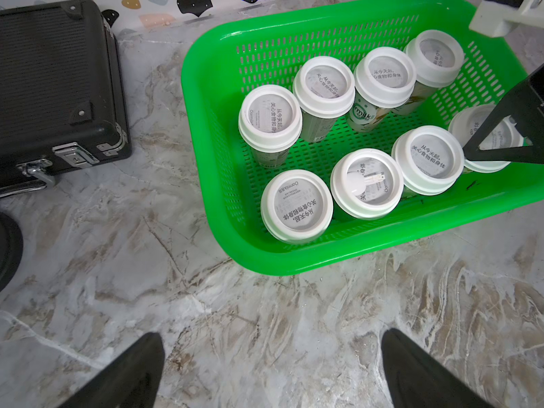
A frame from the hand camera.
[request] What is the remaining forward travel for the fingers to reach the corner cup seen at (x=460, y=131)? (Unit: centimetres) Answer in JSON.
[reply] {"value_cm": 19.6}
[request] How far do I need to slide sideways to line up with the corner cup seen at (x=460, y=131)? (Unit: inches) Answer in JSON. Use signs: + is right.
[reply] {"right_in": 8.1}
